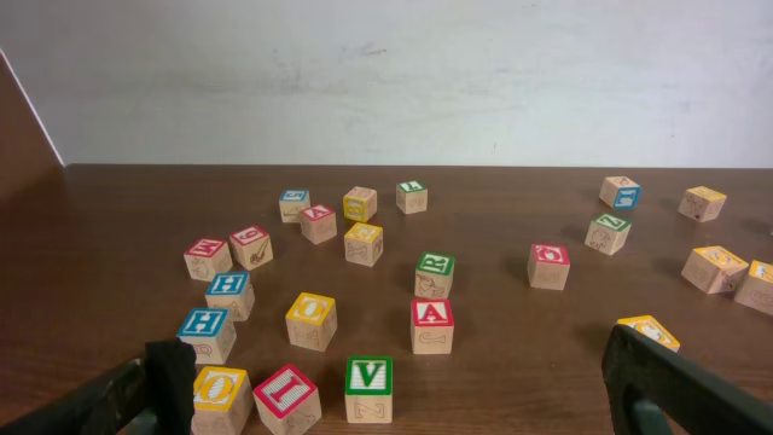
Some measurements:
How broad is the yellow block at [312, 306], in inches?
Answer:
1.2 in
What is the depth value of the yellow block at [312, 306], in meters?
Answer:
0.311 m
